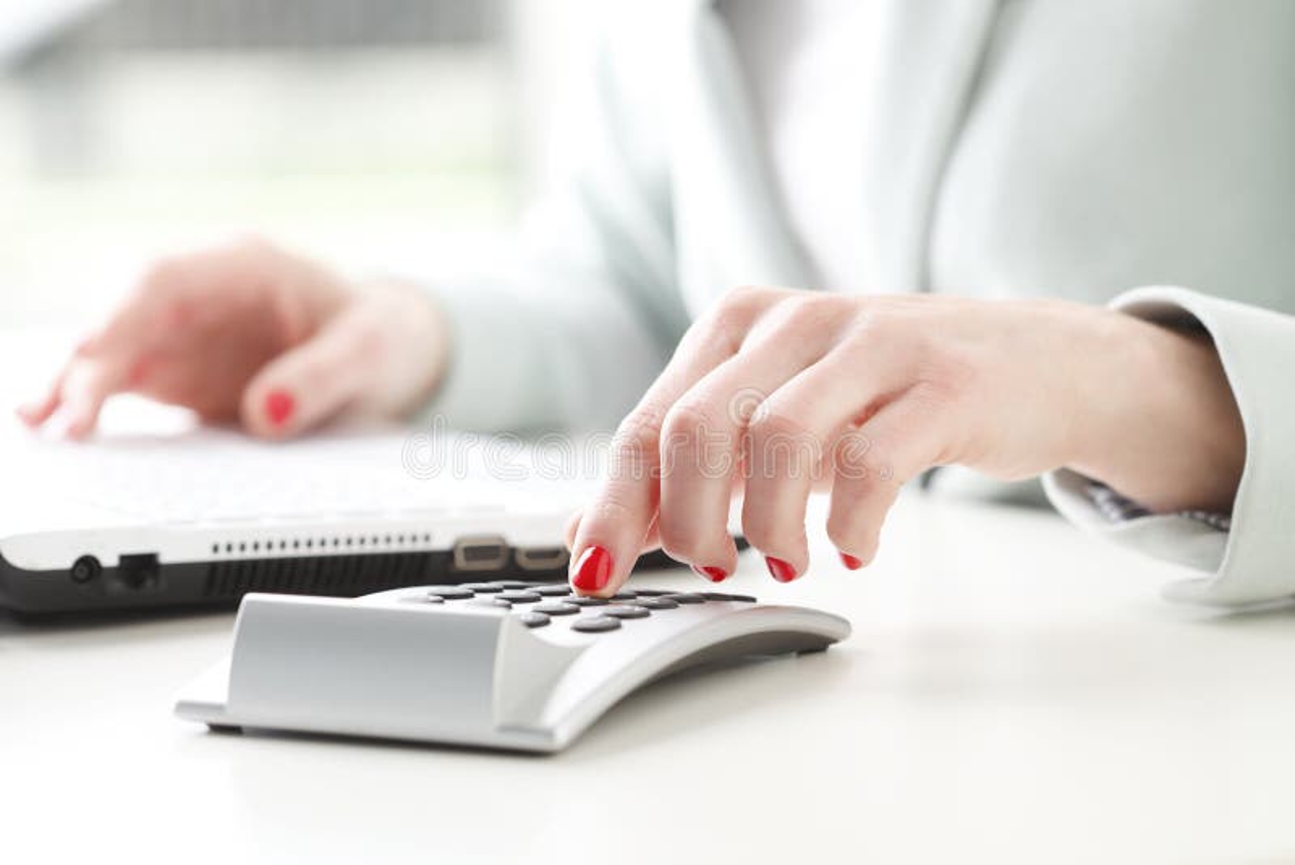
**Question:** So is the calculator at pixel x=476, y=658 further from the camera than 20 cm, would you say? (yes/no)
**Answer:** Yes.

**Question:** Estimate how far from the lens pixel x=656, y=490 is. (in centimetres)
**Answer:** About 57.2 cm.

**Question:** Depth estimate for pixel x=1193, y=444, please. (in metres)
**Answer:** About 0.650 m.

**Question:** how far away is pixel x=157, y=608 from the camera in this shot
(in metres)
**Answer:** About 0.634 m.

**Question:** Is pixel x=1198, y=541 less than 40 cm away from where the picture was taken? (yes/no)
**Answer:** No.

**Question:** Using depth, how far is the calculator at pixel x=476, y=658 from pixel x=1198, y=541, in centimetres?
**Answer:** About 23.9 cm.

